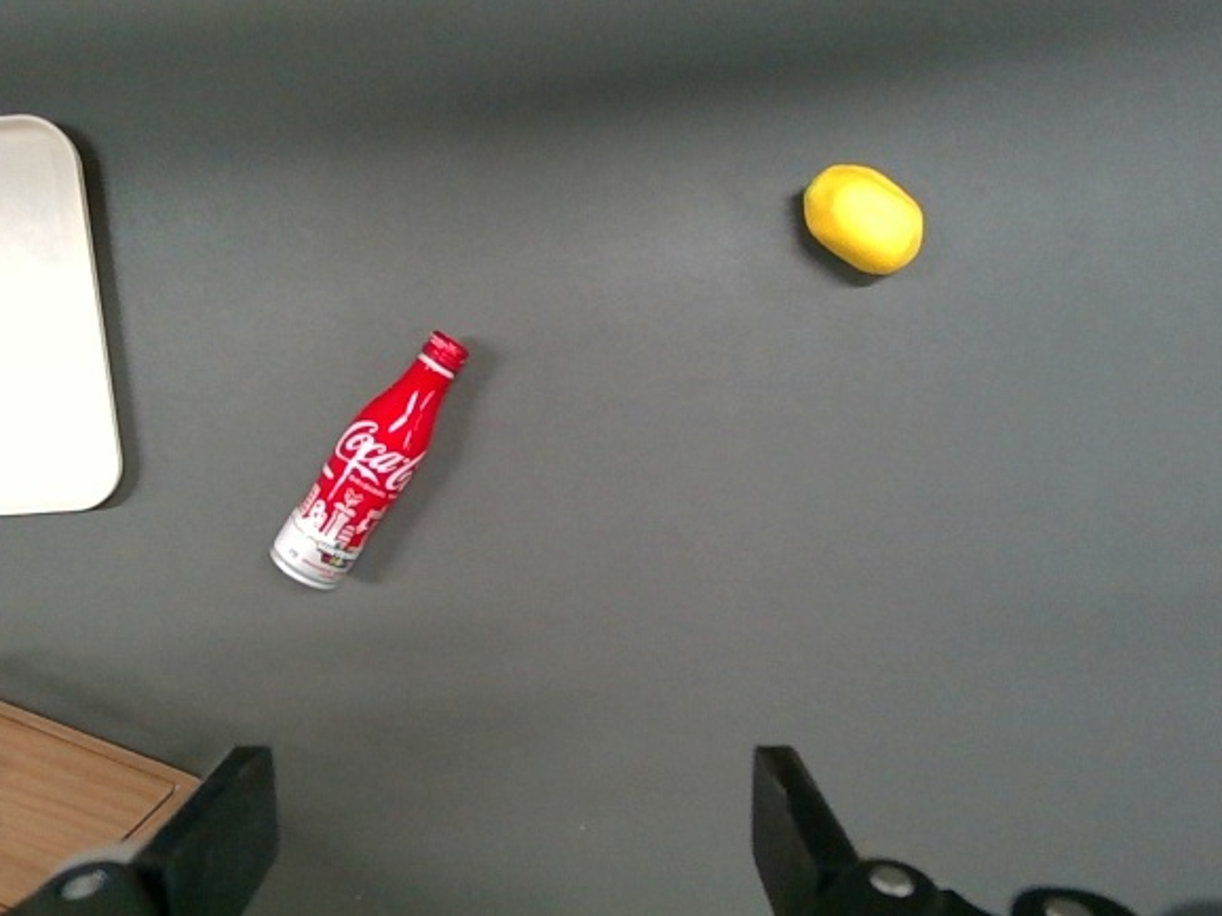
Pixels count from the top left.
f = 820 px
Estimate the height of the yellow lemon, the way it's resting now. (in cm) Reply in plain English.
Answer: Its top is 3.9 cm up.
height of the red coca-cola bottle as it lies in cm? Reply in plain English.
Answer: I'd say 3.6 cm.
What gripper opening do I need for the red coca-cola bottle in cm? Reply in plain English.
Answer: 5.3 cm
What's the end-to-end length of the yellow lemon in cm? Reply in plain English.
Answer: Roughly 8.0 cm.
